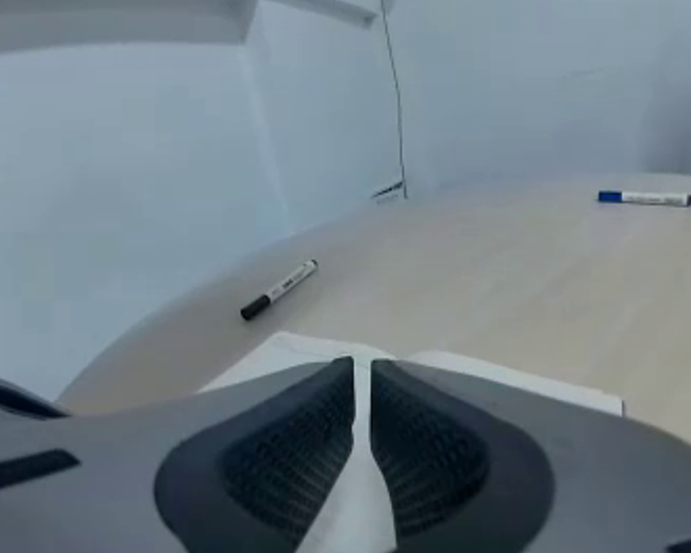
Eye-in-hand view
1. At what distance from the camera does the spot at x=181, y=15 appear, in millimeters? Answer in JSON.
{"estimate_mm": 659}
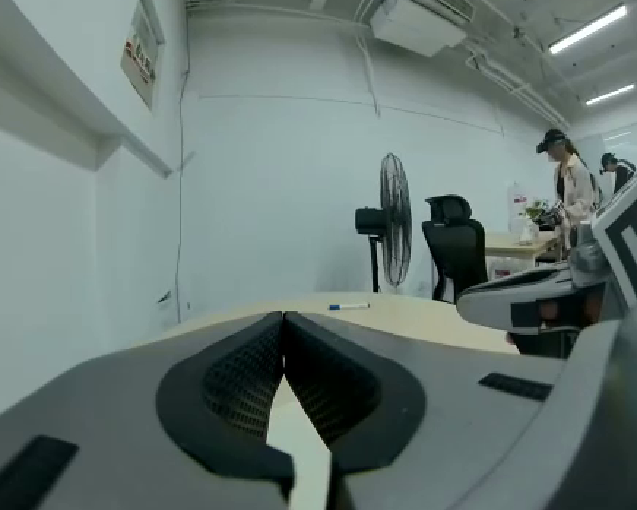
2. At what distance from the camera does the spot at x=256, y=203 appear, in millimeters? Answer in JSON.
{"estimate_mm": 1588}
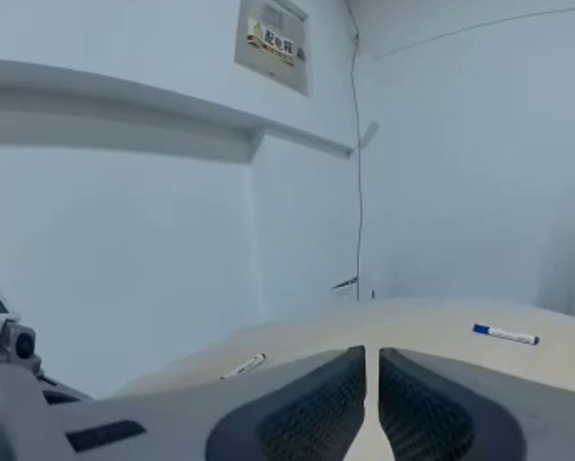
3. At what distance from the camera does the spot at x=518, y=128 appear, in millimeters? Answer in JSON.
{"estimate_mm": 895}
